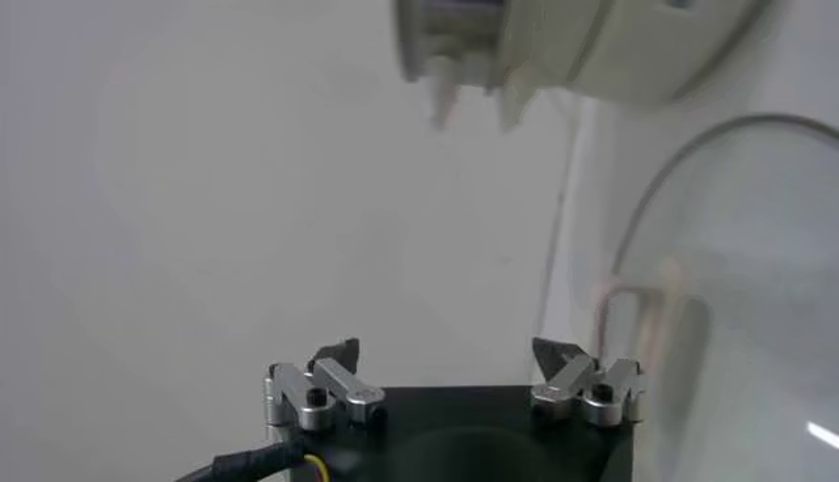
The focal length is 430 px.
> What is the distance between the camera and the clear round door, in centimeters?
23.7 centimetres
